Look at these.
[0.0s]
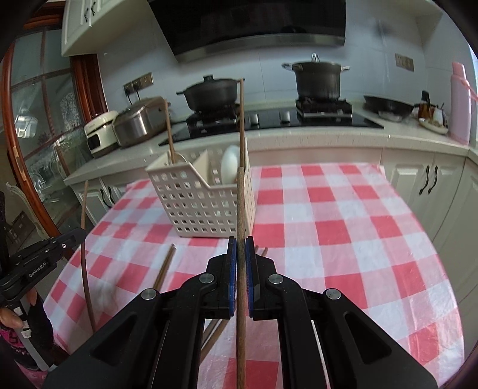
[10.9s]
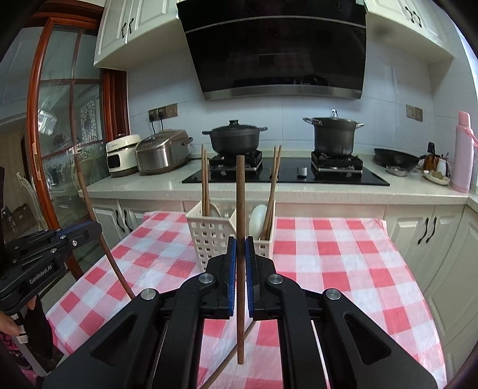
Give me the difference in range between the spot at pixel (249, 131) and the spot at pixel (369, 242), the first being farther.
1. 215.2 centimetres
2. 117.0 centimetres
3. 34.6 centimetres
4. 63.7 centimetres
3.
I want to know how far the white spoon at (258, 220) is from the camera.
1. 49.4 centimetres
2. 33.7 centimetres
2.
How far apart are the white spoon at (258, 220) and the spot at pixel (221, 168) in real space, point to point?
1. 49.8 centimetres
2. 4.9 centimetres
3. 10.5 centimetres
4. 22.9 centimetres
1.
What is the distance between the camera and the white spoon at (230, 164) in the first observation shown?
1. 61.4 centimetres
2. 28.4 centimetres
2.
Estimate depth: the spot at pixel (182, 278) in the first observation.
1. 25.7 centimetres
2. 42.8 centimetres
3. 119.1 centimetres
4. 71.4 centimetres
1.
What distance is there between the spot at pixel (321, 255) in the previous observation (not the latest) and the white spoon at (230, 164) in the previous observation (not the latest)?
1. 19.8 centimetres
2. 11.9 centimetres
1.
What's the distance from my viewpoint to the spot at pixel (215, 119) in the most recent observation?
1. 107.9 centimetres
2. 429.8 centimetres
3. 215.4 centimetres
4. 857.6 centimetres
1.
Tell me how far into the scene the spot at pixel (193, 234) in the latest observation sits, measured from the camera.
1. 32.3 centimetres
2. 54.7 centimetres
1.
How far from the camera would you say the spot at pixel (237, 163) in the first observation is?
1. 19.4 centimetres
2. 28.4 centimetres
2.
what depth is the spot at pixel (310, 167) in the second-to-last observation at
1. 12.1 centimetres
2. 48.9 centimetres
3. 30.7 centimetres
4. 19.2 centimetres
2.
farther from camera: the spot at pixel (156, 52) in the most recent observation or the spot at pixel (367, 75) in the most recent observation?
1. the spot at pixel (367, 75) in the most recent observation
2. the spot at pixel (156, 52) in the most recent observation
2.
